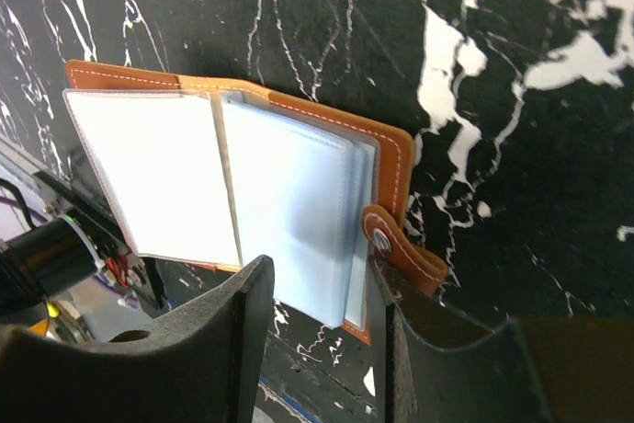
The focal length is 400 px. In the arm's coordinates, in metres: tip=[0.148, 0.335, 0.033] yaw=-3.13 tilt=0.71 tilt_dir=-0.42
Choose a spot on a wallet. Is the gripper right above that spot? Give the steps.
Wallet: pixel (243, 171)
Spot straight below the gripper: (329, 253)
Offset right in the image ≈ -0.041 m
Offset up in the image ≈ 0.023 m
Image right, in the arm's axes = (cos(yaw), sin(yaw)) = (cos(-3.13), sin(-3.13)) = (-1.000, -0.012)
Image up, in the arm's axes = (-sin(yaw), cos(yaw)) = (0.012, -1.000)
Move = offset right × image right + offset up × image up = -0.041 × (-1.000, -0.012) + 0.023 × (0.012, -1.000) = (0.041, -0.023) m
Target = tip + move = (0.148, 0.335) + (0.041, -0.023) = (0.189, 0.312) m
Distance to move = √(0.041² + (-0.023)²) = 0.047 m
Lined up (within 0.02 m)? 0.047 ≥ 0.02, so no
